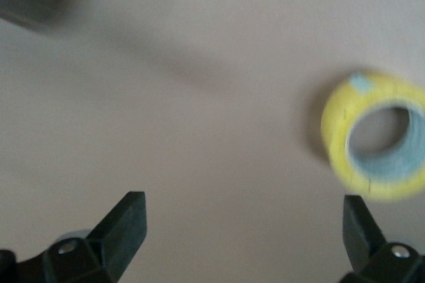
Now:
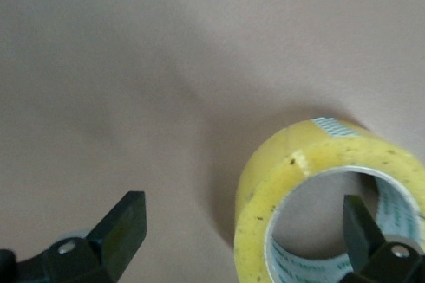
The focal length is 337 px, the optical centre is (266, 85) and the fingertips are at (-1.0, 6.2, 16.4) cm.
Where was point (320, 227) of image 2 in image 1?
[378, 134]
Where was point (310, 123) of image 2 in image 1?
[348, 87]
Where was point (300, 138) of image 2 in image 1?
[345, 97]
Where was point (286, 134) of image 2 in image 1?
[338, 98]
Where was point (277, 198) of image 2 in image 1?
[344, 133]
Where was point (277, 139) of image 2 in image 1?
[334, 102]
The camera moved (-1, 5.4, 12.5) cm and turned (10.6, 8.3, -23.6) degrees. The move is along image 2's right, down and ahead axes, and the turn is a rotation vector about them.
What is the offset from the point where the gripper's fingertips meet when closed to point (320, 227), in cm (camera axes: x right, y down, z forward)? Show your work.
Same point in image 1: (378, 134)
Lens distortion: small
Without the rotation = (378, 134) rotated by (-10.6, -8.3, 23.6) degrees = (290, 229)
Shift in x = 290 - 320 = -30 px
Pixels from centre = 290 - 266 = 24 px
Depth = (focal length · move right - pixels from centre · move ahead) / shift = (337 · (-1) - 24 · 12.5) / (-30) = (-337 - 300) / (-30) = -637 / (-30) = 21.2 cm
Right of the camera = (x - centre x) · depth / focal length = (320 - 266) · 21.2 / 337 = 3.4 cm
Down from the camera = (y - centre y) · depth / focal length = (227 - 85) · 21.2 / 337 = 8.9 cm
Offset = (right, down, depth) - fingertips = (3.4, 8.9, 21.2) - (-1.0, 6.2, 16.4) = (4.4, 2.7, 4.8) cm
Would closing now pinch that exact spot? no
